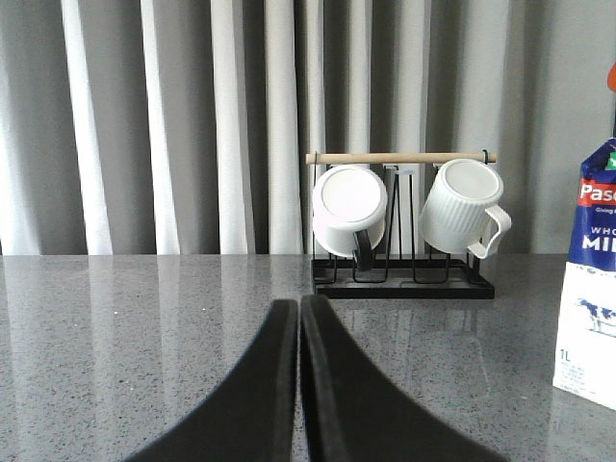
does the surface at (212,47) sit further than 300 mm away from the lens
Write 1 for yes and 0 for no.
1

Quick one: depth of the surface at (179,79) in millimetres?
755

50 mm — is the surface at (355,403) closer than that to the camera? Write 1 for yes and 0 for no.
0

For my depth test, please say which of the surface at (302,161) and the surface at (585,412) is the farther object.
surface at (302,161)

